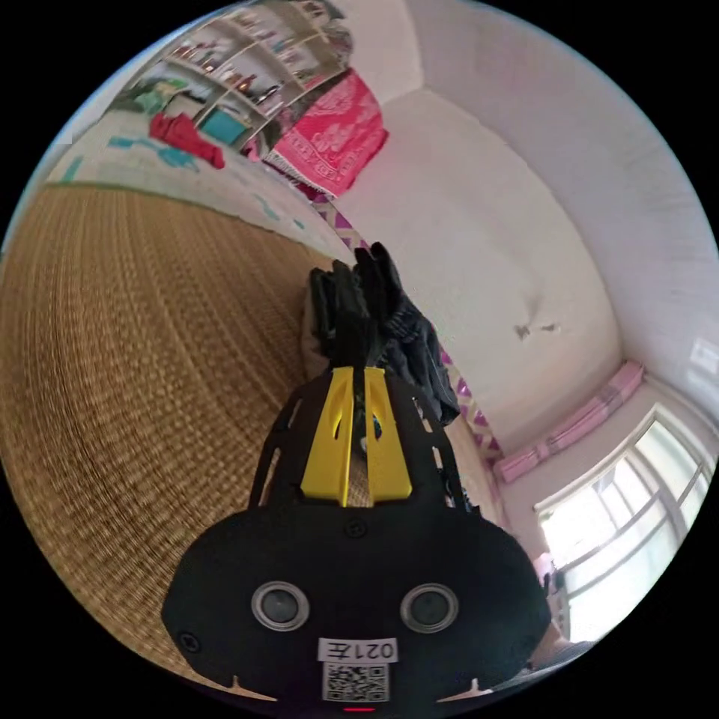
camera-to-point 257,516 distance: 47 millimetres
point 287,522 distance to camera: 47 millimetres
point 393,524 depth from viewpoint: 47 millimetres
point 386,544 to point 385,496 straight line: 19 millimetres
